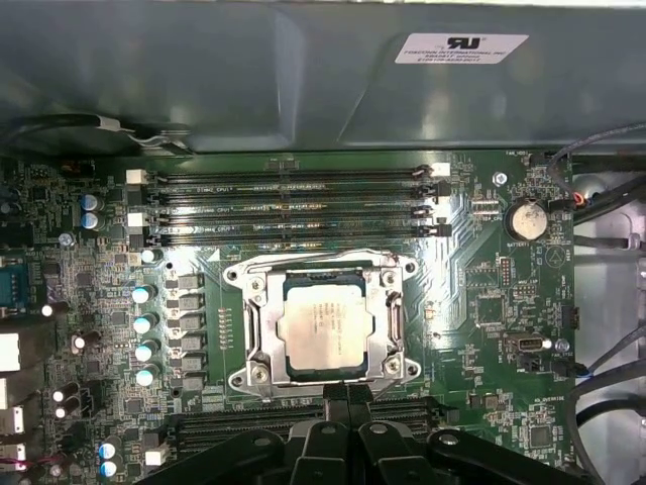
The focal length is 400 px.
**Can you tell if the motherboard socket at <259, 329> is more than 10 centimeters away from the camera?**
Yes

**which is nearer, the round coin battery at <524, 216> or point <85, 57>**
Point <85, 57>

**Determine whether point <503, 464> is positioned at a distance of less than 13 centimeters from the camera.**
Yes

**What depth would a depth sensor at the camera report for point <480, 420>, in centimetres? A rough figure will do.**
23 centimeters

**What distance is point <422, 359> from the camera at, in centimetres? A rough figure will do.**
22 centimeters

**camera to point <114, 322> distance pls
(Unit: centimetres) A rough figure will do.**
21 centimeters

